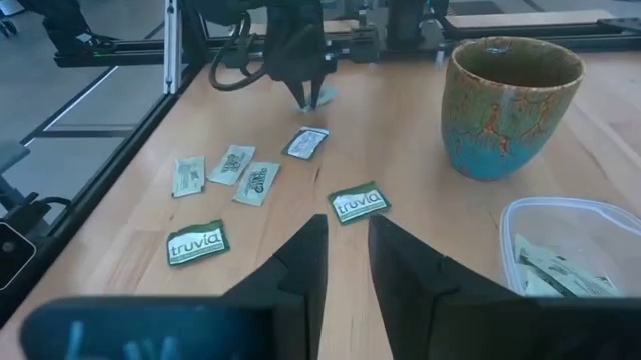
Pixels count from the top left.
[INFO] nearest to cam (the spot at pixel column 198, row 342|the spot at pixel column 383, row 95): spot at pixel column 198, row 342
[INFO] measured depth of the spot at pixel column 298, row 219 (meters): 0.305
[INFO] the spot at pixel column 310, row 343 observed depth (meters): 0.066
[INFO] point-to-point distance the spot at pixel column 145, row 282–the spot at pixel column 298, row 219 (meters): 0.139
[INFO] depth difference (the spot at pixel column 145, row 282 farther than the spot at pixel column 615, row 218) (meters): 0.036
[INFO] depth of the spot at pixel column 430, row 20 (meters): 0.539
